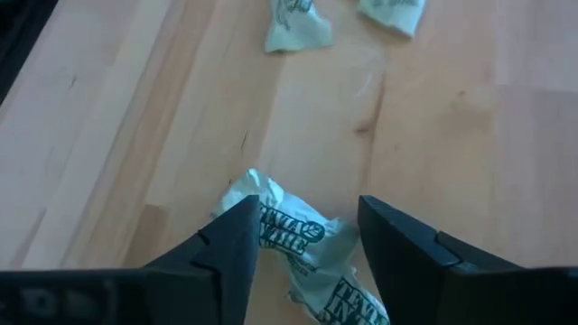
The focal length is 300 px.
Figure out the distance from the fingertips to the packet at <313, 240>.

Estimated at 1.1 cm.

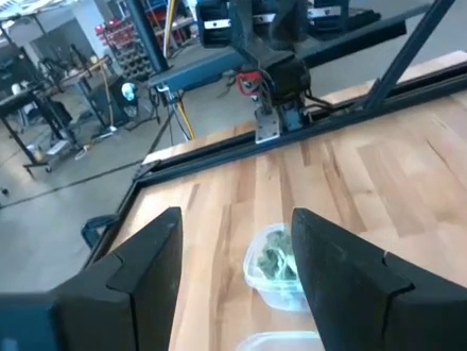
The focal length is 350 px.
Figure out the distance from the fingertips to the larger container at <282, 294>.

Estimated at 25.3 cm.

